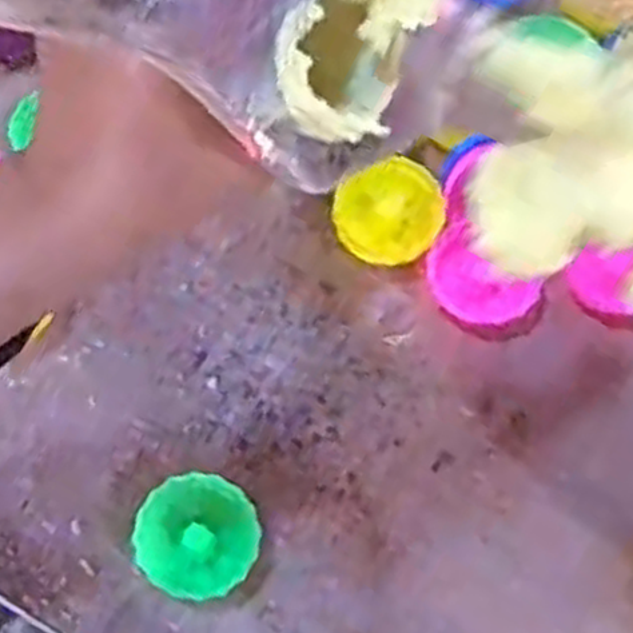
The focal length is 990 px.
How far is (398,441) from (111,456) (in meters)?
0.16

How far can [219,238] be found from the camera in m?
0.60

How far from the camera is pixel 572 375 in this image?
1.933 feet

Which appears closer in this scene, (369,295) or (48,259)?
(48,259)

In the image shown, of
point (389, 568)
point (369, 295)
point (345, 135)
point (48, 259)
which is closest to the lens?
point (345, 135)

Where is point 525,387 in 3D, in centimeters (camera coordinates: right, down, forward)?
(11.4, 3.9, 58.4)

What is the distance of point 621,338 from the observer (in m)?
0.60

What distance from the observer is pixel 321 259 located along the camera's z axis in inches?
23.31

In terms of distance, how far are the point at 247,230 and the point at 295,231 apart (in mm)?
29

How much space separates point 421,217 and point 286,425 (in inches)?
5.72

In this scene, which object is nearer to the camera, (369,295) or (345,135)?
(345,135)

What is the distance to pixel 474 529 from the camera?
21.33 inches

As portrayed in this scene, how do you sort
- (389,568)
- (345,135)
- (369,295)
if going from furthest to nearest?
(369,295)
(389,568)
(345,135)

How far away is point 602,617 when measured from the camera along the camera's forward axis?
536mm

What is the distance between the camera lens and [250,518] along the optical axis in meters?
0.51

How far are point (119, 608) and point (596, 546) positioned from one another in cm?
24.6

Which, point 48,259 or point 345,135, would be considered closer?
point 345,135

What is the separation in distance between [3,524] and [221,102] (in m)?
0.35

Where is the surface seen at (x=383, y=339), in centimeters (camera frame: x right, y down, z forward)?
(3.7, 1.2, 57.8)

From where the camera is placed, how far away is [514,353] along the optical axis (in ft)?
1.95

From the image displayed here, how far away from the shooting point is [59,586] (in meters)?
0.50

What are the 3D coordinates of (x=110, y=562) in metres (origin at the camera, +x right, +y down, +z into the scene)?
(-0.106, 0.126, 0.510)

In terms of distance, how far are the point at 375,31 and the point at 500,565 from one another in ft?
1.14
